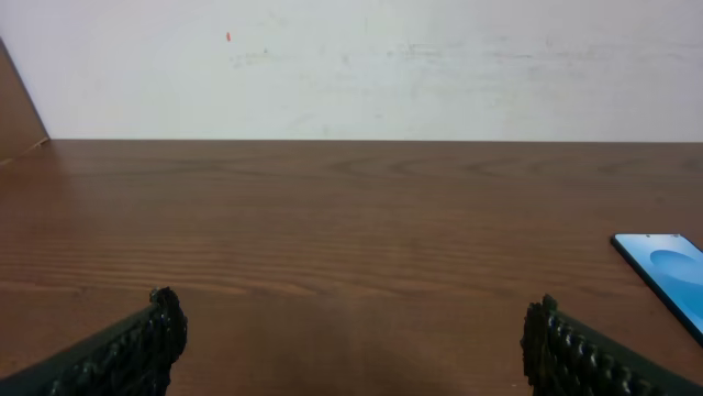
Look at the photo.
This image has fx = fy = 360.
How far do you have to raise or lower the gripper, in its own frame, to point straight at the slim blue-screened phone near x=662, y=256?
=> 13.3 centimeters down
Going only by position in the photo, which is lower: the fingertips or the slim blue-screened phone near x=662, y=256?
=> The fingertips
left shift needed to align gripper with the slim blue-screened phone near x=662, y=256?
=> No
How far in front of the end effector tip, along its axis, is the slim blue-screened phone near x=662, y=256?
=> 21.8 centimeters
